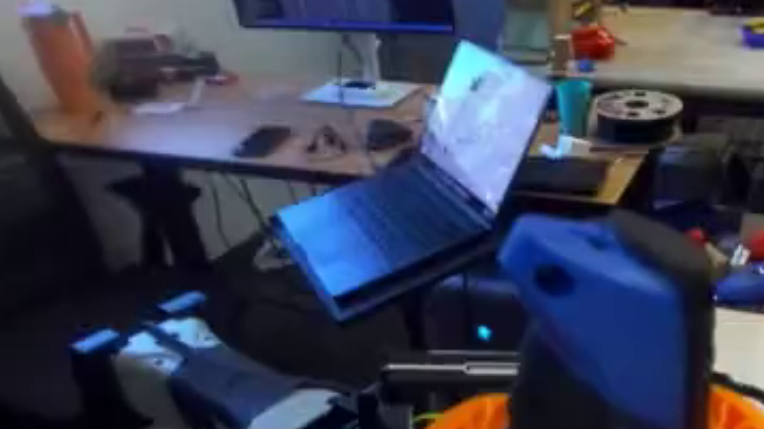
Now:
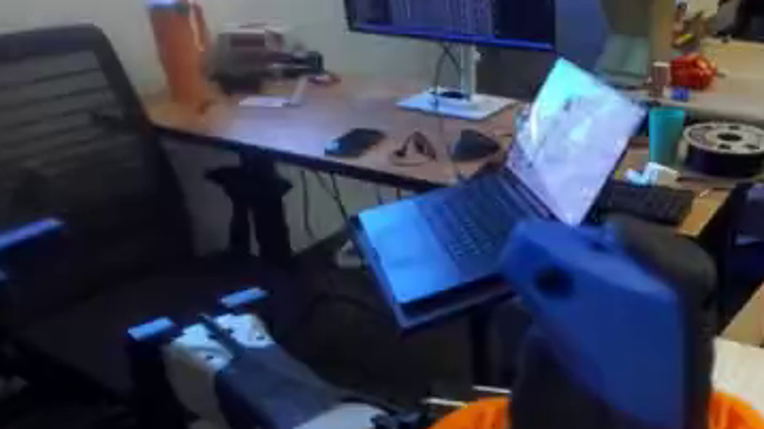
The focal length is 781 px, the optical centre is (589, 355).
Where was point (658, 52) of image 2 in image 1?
[558, 25]
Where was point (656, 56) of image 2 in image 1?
[556, 29]
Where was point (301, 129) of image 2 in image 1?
[204, 132]
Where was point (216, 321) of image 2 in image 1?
[160, 327]
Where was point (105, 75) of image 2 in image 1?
out of view
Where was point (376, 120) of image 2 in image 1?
[282, 117]
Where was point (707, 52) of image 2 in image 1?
[606, 21]
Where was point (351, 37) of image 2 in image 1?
[243, 34]
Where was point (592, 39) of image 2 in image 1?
[491, 17]
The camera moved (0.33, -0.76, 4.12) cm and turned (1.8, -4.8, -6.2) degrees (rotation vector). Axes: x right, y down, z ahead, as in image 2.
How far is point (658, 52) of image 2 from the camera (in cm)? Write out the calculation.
Match in image 1: (558, 25)
Lens distortion: small
Corrected for the turn = (558, 25) rotated by (-1.8, 4.8, 6.2) degrees = (657, 55)
Parallax in y = 55 - 52 = 3 px, too small to triangulate
Depth by eye ≈ 227.5 cm
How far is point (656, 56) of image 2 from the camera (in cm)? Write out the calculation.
Match in image 1: (556, 29)
Lens distortion: small
Corrected for the turn = (556, 29) rotated by (-1.8, 4.8, 6.2) degrees = (655, 59)
Parallax in y = 59 - 56 = 3 px, too small to triangulate
Depth by eye ≈ 227.4 cm
